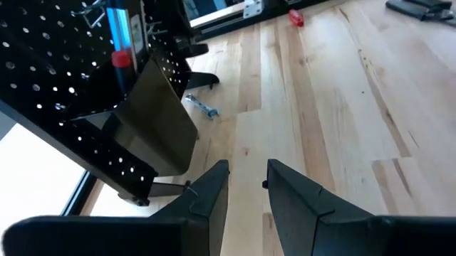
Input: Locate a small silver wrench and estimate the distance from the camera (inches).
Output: (201, 107), 18.0 inches
